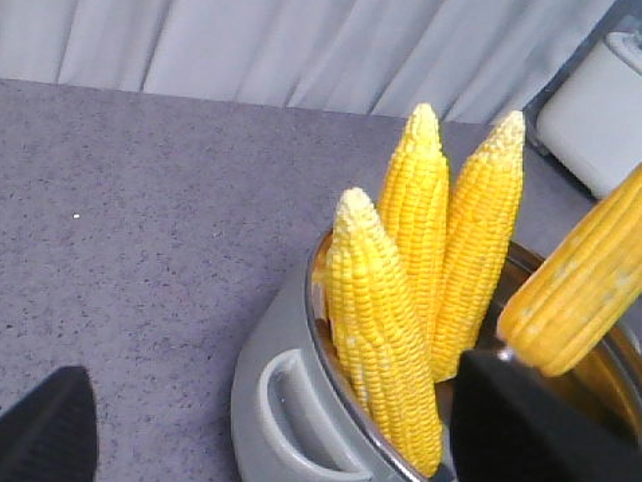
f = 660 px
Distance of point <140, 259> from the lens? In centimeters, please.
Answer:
Somewhere near 50.5 cm.
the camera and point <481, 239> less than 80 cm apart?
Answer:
Yes.
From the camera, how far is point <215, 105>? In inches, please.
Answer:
Looks like 28.0 in.
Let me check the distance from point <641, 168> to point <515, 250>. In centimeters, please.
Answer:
Looks like 17.7 cm.
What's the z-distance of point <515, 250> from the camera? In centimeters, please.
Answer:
Point <515, 250> sits about 48.3 cm away.
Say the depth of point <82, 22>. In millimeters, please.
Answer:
Somewhere near 581 mm.
